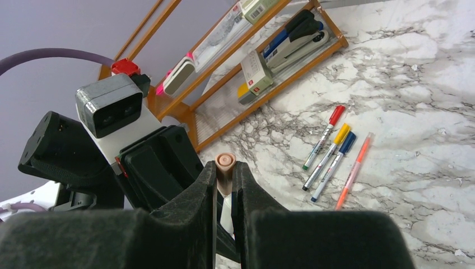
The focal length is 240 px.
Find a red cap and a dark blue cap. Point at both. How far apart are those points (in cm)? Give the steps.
Red cap: at (340, 109), depth ≈ 46.0 cm
Dark blue cap: at (350, 138), depth ≈ 42.7 cm
Difference in the image plane ≈ 5.6 cm
Depth difference = 46.0 - 42.7 = 3.3 cm
Total distance = √(difference in the image plane² + depth difference²) = √(5.6² + 3.3²) = 6.5 cm
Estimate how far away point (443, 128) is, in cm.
34.8
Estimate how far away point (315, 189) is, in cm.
44.7
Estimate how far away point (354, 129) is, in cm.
43.6
